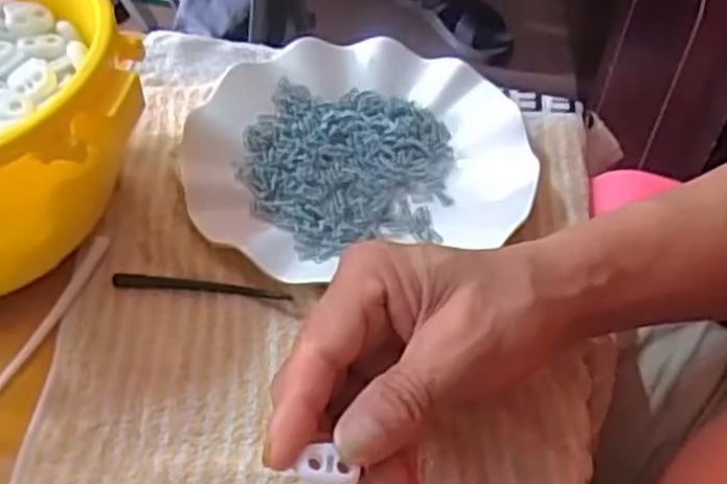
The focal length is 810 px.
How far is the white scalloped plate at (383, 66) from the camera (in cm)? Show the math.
Opposite edges: (179, 160), (539, 160)
True span ≈ 19.8 cm
Span in pixels = 539 - 179 = 360 px
Depth = focal length × true span / span in pixels = 810 × 19.8 / 360 = 44.5 cm
